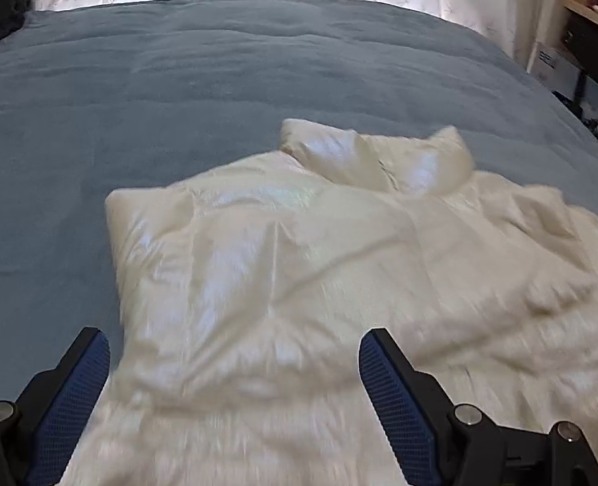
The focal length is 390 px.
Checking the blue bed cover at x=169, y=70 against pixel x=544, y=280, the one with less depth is pixel x=544, y=280.
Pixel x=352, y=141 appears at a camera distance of 15.0 in.
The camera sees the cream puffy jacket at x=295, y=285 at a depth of 10.0 in.
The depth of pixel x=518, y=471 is 2.5 in.
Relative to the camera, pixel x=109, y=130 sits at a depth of 18.2 in.
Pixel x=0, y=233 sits 12.8 in from the camera.
